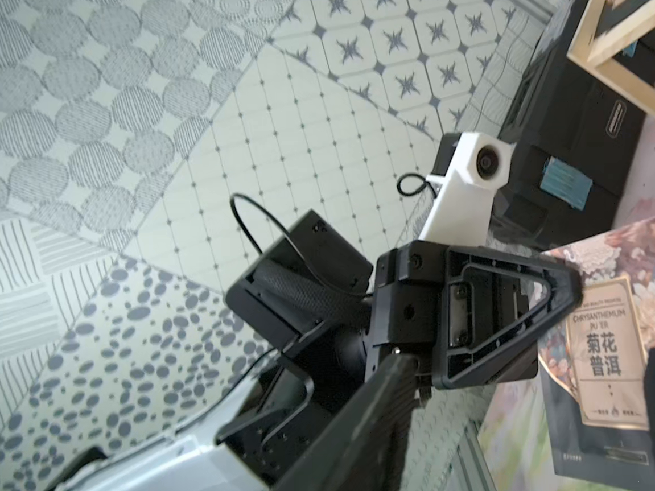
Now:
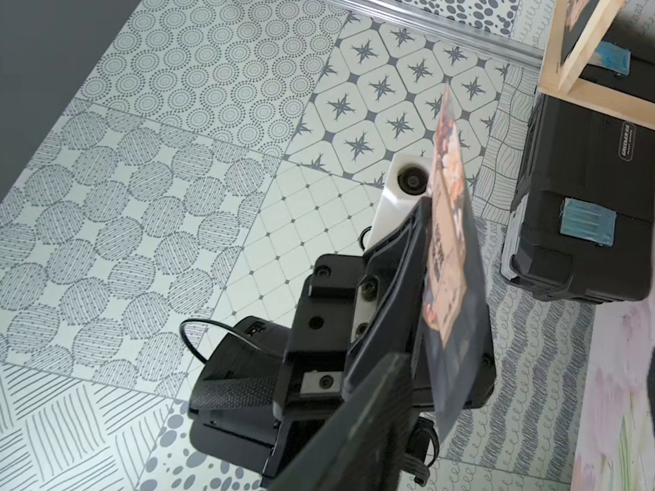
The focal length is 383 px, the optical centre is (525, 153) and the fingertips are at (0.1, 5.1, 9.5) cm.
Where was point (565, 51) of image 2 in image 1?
[602, 26]
